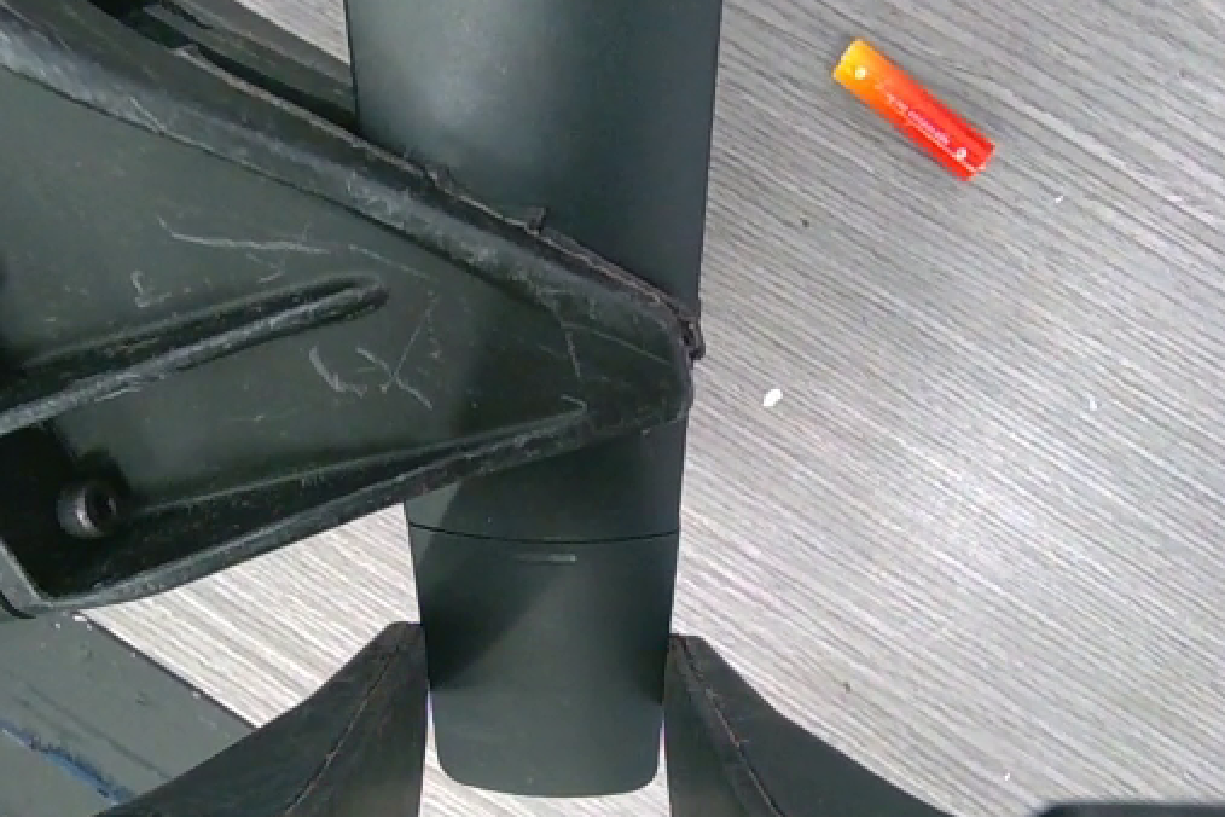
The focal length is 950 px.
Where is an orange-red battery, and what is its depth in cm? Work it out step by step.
Position in the image: (863, 73)
Edges: (843, 54), (983, 166)
Size in the image = sqrt((983 - 843)^2 + (166 - 54)^2) = 179 px
True size ≈ 4.2 cm
Depth = focal length * true size / size in the image = 950 * 4.2 / 179 = 22.3 cm
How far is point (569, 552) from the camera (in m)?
0.131
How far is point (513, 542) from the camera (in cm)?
13.0
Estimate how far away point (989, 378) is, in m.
0.246
